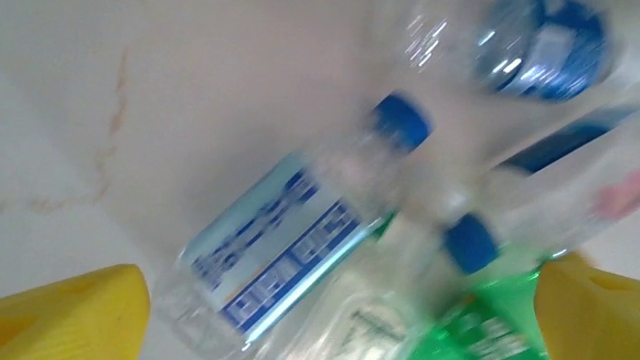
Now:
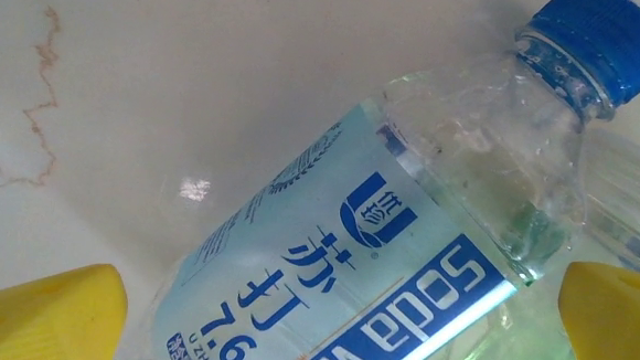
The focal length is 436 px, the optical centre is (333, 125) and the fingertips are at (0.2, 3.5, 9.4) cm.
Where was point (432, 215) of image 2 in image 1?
[327, 188]
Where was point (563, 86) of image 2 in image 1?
[386, 139]
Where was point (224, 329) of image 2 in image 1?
[224, 251]
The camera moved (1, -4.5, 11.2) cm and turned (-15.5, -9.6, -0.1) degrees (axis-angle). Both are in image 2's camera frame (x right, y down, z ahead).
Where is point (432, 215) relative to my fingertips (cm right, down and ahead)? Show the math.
In image 1: (327, 188)
Lens distortion: small
Without the rotation = (327, 188) rotated by (15.5, 9.6, 0.1) degrees = (401, 69)
Disparity in y = 69 - 215 = -146 px
Pixels from centre = 69 - 125 = -56 px
Depth = (focal length * move down - pixels from centre * move ahead) / disparity = (436 * (-4.5) - (-56) * 11.2) / (-146) = (-1962 - (-627.2)) / (-146) = -1334.8 / (-146) = 9.1 cm
Right of the camera = (x - centre x) * depth / focal length = (432 - 333) * 9.1 / 436 = 2.1 cm
Down from the camera = (y - centre y) * depth / focal length = (215 - 125) * 9.1 / 436 = 1.9 cm
From the fingertips = (right, down, depth) - fingertips = (2.1, 1.9, 9.1) - (0.2, 3.5, 9.4) = (1.9, -1.6, -0.3) cm
Between the fingers? maybe
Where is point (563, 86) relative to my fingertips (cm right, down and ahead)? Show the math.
In image 1: (386, 139)
Lens distortion: small
Without the rotation = (386, 139) rotated by (15.5, 9.6, 0.1) degrees = (466, 17)
Disparity in x = 466 - 563 = -97 px
Pixels from centre = 466 - 333 = 133 px
Depth = (focal length * move right - pixels from centre * move ahead) / disparity = (436 * 1 - 133 * 11.2) / (-97) = (436 - 1489.6) / (-97) = -1053.6 / (-97) = 10.9 cm
Right of the camera = (x - centre x) * depth / focal length = (563 - 333) * 10.9 / 436 = 5.8 cm
Down from the camera = (y - centre y) * depth / focal length = (86 - 125) * 10.9 / 436 = -1.0 cm
From the fingertips = (right, down, depth) - fingertips = (5.8, -1.0, 10.9) - (0.2, 3.5, 9.4) = (5.6, -4.5, 1.5) cm
Between the fingers? no
